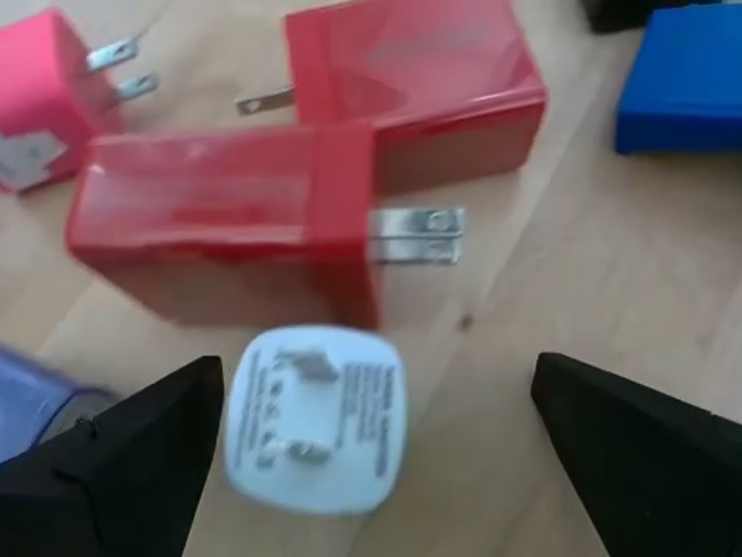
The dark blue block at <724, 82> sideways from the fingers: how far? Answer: 76 mm right to line up with the dark blue block at <724, 82>.
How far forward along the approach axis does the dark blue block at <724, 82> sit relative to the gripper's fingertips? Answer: Roughly 21 mm.
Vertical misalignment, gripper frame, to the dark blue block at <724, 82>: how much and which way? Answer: Shift 60 mm up to line up.
